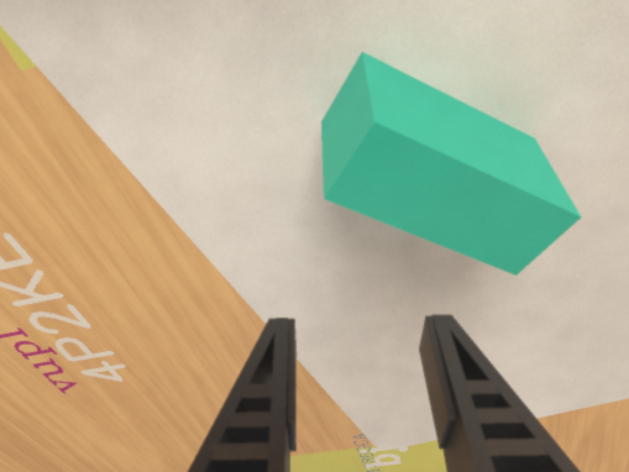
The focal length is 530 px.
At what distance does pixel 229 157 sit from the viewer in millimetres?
166

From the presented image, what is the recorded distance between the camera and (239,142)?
16.2cm

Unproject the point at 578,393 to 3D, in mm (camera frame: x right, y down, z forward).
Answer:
(128, 77, 259)

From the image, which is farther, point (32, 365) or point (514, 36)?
point (32, 365)

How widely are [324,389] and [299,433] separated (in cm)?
4.5

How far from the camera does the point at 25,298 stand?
21.0 centimetres

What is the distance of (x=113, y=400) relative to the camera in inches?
10.37

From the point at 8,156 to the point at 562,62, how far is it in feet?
0.55

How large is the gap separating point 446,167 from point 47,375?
217 millimetres

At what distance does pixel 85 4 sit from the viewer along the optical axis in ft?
0.44

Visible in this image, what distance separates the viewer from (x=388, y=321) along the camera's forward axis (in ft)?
0.73

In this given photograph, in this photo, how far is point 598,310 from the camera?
218mm

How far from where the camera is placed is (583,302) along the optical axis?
0.21 meters

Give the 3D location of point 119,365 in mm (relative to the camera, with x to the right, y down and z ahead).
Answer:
(-91, 60, 242)

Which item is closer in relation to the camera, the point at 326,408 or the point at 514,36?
the point at 514,36

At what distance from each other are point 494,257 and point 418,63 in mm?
57
